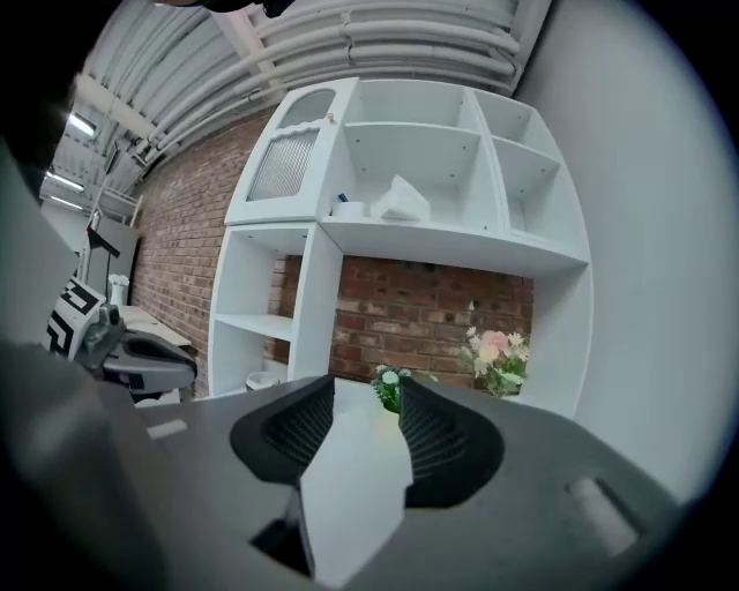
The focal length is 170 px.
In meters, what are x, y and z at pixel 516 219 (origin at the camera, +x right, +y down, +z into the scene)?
(0.571, -0.275, 0.511)

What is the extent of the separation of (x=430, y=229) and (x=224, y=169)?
142.0 cm

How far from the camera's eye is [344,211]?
1.289ft

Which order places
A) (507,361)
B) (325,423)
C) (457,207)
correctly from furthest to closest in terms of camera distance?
(457,207) > (507,361) > (325,423)

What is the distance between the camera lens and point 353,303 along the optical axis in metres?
0.645

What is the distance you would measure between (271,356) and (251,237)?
0.497 meters

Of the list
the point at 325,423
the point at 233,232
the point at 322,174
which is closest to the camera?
the point at 325,423

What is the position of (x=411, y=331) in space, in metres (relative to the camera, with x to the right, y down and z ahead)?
(0.164, 0.142, 0.608)

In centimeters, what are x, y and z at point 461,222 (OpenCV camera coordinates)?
(32.2, -23.7, 52.3)

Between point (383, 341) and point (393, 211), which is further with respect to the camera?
point (383, 341)

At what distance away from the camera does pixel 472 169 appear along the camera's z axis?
0.406 meters

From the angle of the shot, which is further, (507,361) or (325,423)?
(507,361)

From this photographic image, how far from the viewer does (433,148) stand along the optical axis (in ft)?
1.358

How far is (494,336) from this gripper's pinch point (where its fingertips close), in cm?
35.8

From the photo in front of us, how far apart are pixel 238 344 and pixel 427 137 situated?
2.743ft

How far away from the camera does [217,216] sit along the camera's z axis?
80.3 cm

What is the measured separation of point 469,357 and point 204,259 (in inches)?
51.68

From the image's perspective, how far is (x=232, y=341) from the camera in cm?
44.3

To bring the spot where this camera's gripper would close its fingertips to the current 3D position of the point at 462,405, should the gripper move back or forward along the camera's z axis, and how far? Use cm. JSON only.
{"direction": "back", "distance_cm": 4.2}

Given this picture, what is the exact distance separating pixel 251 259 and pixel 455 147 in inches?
27.93

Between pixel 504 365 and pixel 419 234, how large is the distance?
0.335 metres

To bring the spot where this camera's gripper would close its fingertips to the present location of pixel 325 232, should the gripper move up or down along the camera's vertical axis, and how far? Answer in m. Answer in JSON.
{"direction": "up", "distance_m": 0.199}

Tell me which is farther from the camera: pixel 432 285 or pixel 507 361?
pixel 432 285

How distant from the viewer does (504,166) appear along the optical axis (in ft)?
1.289

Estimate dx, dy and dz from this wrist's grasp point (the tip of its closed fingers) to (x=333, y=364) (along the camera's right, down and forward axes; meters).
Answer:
(-0.119, 0.222, 0.528)

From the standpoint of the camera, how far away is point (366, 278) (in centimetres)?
64.6

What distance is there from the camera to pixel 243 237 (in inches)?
17.14
